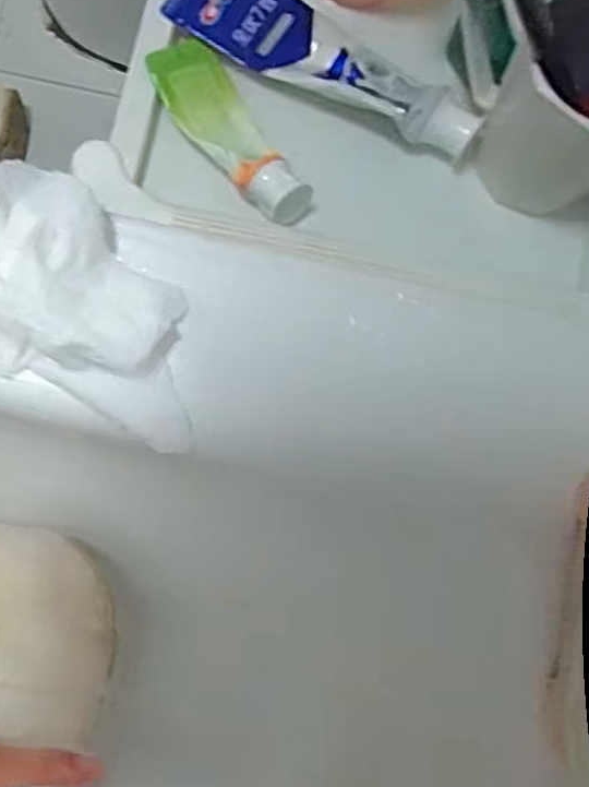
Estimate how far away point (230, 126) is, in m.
0.43
